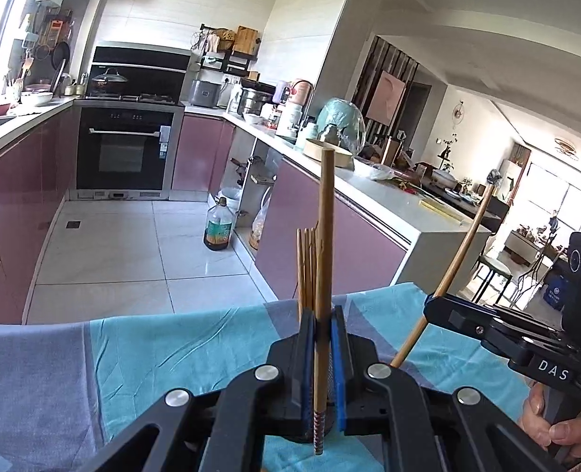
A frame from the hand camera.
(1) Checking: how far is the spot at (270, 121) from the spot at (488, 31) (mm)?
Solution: It's about 1886 mm.
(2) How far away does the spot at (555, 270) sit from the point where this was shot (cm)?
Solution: I'd say 260.8 cm.
